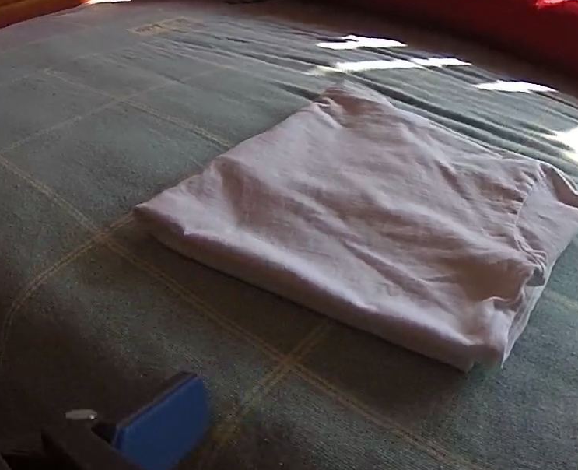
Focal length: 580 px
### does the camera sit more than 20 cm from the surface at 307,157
yes

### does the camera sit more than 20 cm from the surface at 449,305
yes

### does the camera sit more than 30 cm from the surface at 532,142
yes

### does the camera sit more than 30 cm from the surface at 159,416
no

